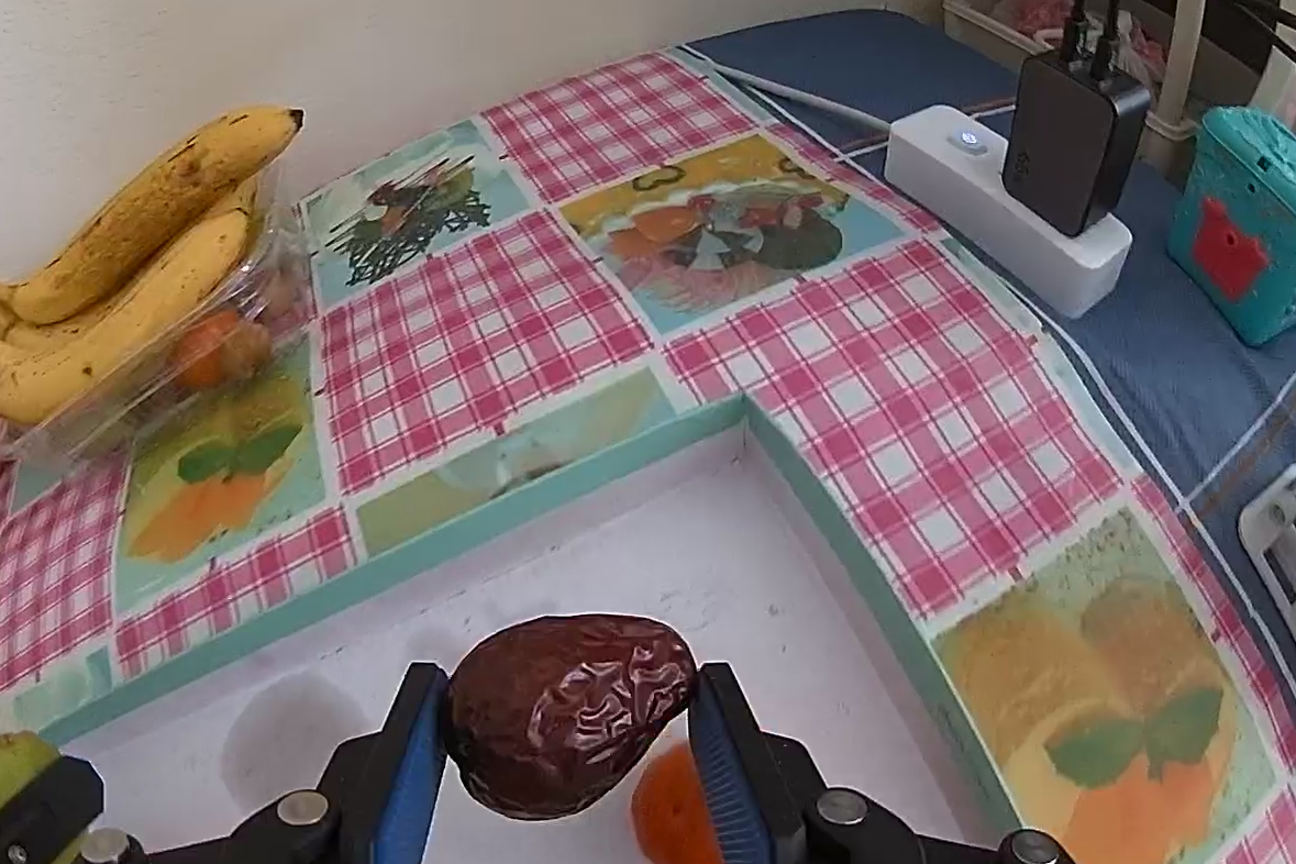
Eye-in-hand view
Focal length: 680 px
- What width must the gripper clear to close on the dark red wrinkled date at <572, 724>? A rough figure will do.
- 4 centimeters
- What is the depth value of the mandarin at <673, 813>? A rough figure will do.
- 14 centimeters
